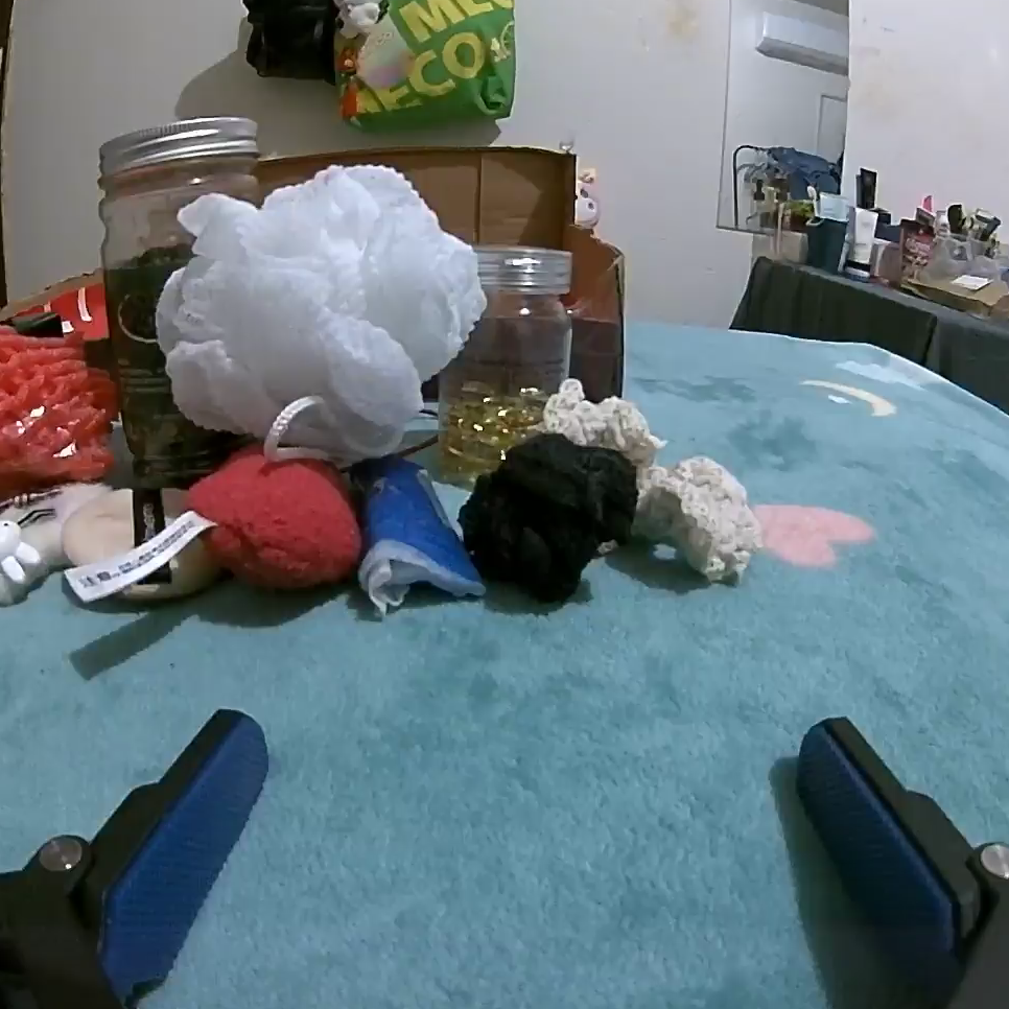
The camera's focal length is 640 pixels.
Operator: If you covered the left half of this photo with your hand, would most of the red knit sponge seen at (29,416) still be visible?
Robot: no
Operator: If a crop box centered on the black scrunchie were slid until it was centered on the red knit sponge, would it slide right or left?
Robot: left
